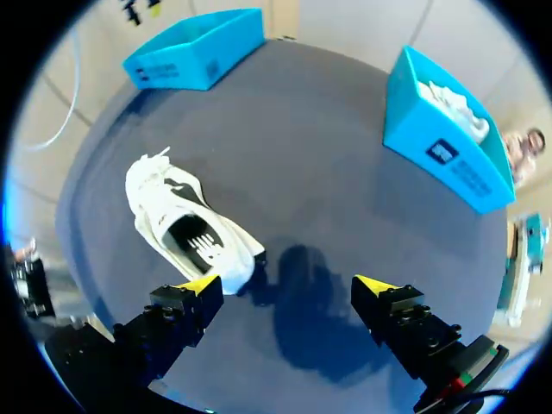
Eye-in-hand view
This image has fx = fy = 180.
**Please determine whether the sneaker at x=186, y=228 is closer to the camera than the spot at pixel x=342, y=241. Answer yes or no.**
yes

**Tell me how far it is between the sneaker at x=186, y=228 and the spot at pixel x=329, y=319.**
about 242 mm

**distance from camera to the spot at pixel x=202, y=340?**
about 216 mm

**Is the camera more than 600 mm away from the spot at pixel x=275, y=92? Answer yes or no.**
no

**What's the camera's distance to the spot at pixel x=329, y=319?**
about 233 mm

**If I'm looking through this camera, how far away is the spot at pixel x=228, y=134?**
about 300 mm

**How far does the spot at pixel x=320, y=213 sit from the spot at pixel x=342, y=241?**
about 55 mm

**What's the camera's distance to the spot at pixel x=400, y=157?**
about 301 mm

